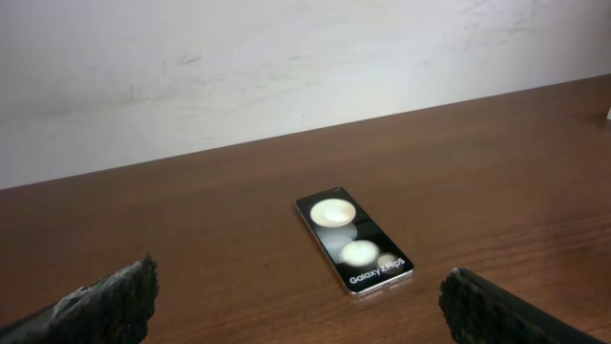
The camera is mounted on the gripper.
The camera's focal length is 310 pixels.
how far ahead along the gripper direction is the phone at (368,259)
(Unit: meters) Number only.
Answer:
0.175
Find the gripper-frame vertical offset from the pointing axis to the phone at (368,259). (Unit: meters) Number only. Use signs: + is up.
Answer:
-0.147
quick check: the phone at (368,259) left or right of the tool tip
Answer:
right
